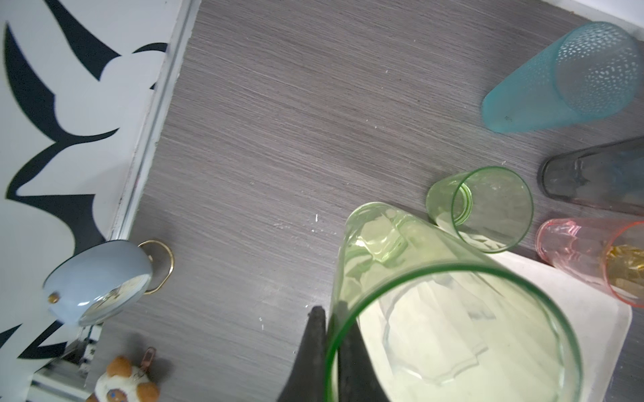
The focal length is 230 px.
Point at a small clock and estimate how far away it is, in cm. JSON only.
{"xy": [94, 282], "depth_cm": 23.2}
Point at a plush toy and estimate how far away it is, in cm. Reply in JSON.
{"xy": [121, 382], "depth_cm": 29.1}
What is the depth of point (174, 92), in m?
0.313
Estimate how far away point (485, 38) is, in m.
0.307
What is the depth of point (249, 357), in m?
0.323
